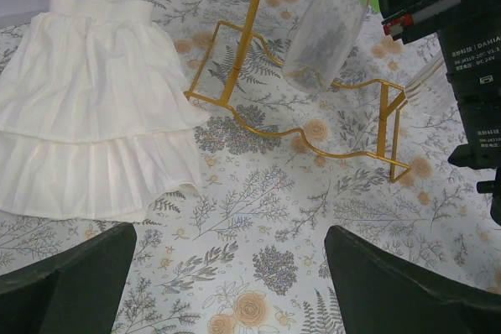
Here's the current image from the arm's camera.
**Horizontally speaking, is the white skirt at (82, 145) right of the tool tip? Yes or no?**
No

**Estimate how much forward motion is left before the fingertips draw level with the white skirt at (82, 145). In centimeters, please. Reply in plain English.**
Ignoring sideways offset, the white skirt at (82, 145) is ahead of the fingertips along the gripper's axis by 21.4 cm.

